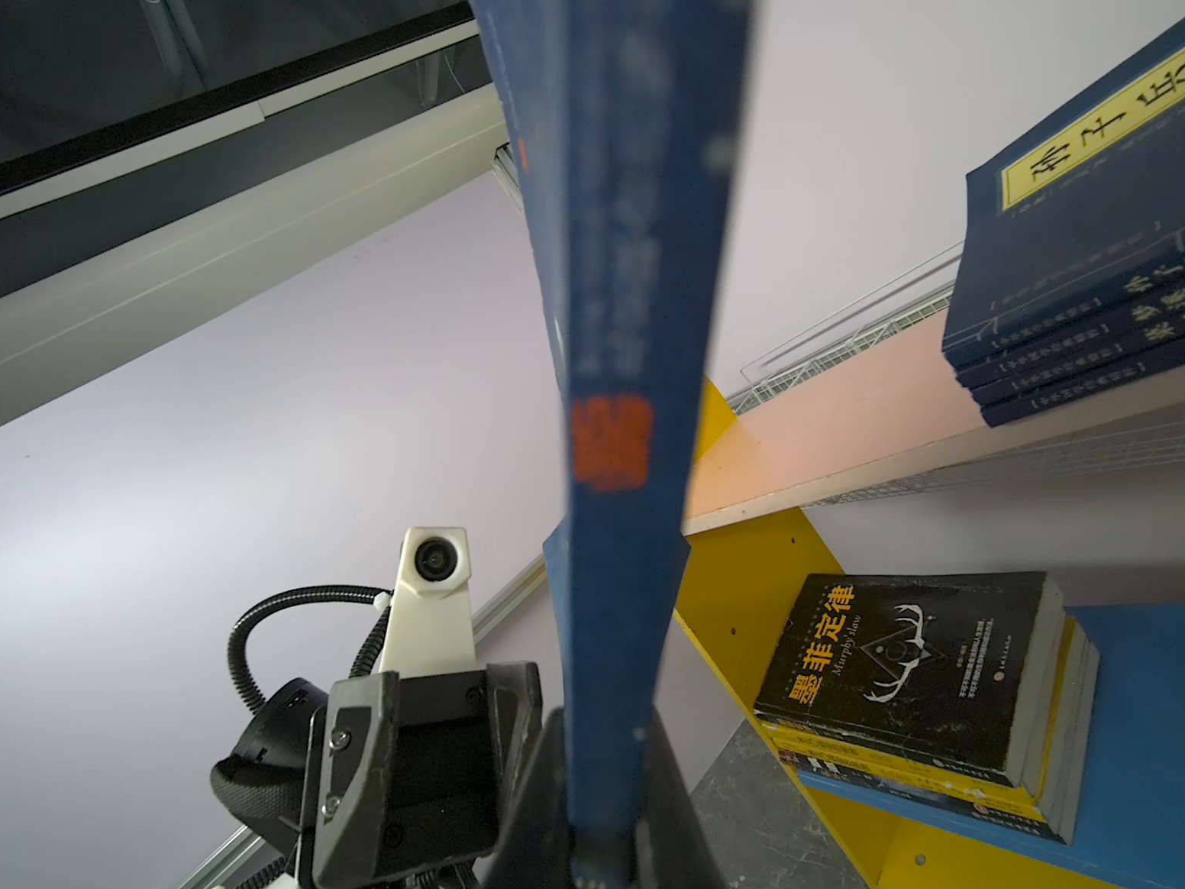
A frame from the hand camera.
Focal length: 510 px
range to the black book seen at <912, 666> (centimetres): 39
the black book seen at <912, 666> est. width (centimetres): 14
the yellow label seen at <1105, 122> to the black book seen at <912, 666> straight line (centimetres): 34
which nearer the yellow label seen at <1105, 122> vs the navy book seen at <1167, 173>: navy book
